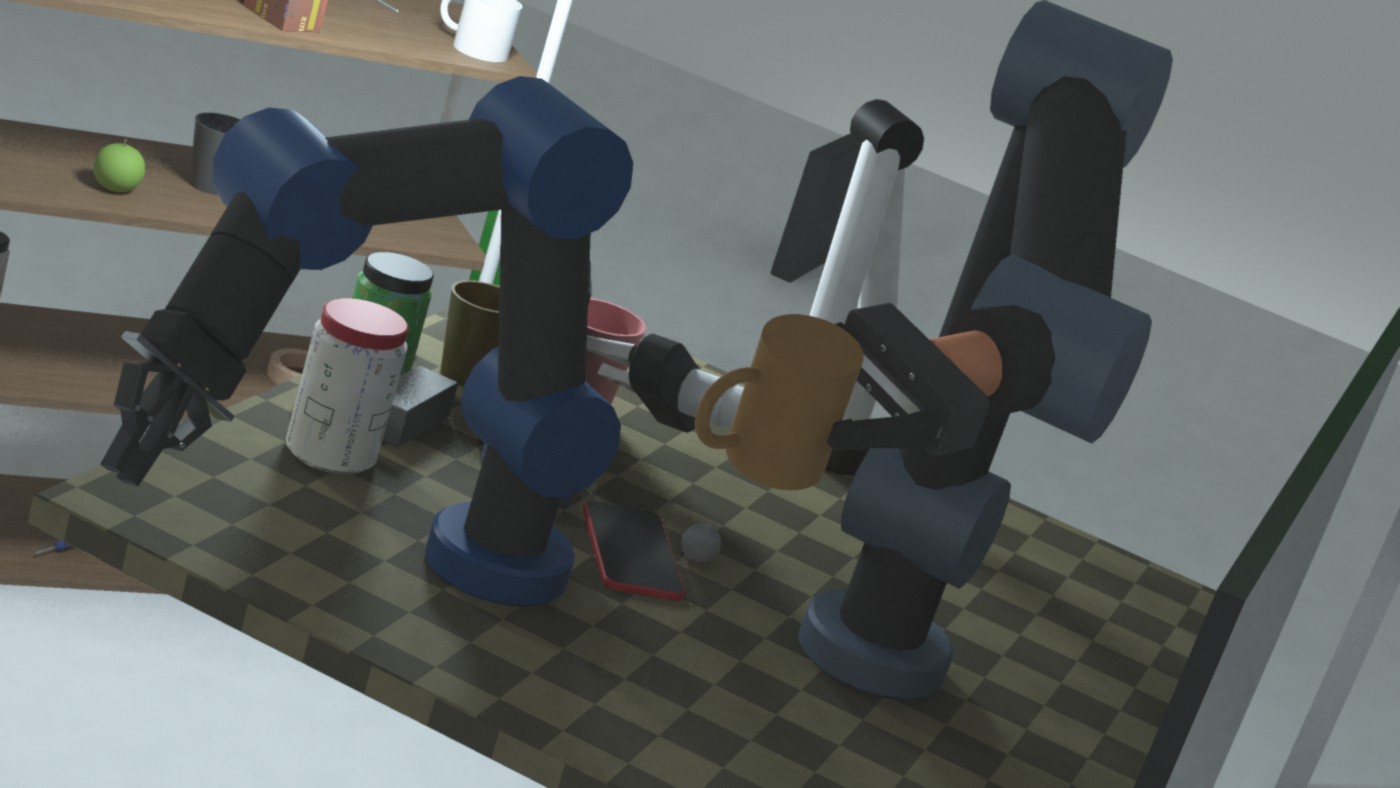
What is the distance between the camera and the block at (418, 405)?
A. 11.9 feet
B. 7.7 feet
B
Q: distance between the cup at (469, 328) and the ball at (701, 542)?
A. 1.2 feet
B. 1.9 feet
A
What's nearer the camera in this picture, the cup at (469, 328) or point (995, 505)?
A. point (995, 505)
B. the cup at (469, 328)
A
